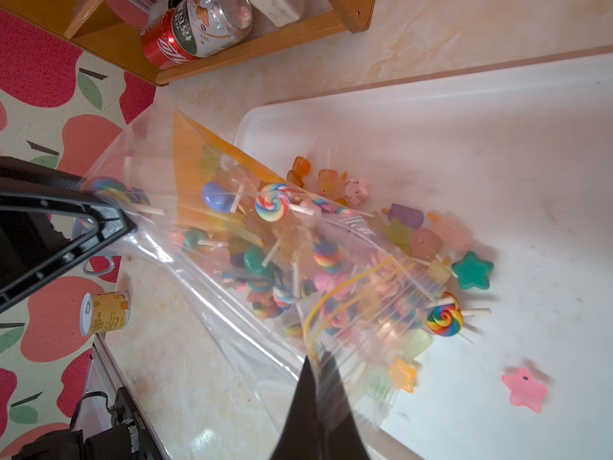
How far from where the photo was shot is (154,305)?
48.2cm

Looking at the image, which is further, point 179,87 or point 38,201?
point 179,87

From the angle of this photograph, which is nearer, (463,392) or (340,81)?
(463,392)

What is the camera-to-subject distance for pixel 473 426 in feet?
0.55

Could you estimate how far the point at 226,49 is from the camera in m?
0.37

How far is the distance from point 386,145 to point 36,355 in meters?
0.82

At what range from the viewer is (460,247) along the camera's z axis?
18.1 centimetres

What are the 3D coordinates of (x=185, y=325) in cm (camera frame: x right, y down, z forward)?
(-18.6, 13.7, 41.0)

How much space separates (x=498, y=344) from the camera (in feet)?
0.54

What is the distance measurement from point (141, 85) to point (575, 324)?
2.637 ft

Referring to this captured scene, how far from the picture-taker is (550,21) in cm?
16.2

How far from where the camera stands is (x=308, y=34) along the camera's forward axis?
27.4 centimetres

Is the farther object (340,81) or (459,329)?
(340,81)

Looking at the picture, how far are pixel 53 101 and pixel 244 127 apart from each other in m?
0.46

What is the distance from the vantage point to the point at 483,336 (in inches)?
6.63

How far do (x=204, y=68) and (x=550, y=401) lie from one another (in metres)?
0.53

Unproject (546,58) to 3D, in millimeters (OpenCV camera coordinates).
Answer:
(160, -106, 161)
